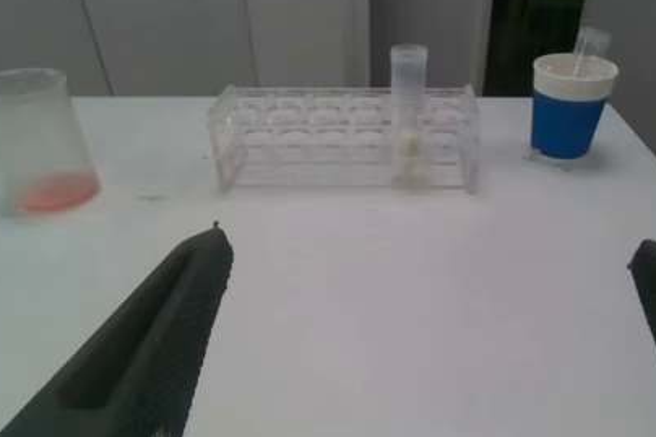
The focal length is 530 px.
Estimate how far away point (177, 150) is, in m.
0.56
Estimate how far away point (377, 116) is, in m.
0.51
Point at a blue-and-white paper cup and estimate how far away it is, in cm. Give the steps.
Location: (570, 93)
Edge pixels: (532, 104), (602, 108)
Size in pixels = √((602 − 532)² + (108 − 104)²) = 70 px
Real size ≈ 6.4 cm
Depth = focal length × real size / size in pixels = 530 × 6.4 / 70 = 48.5 cm
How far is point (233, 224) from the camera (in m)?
0.45
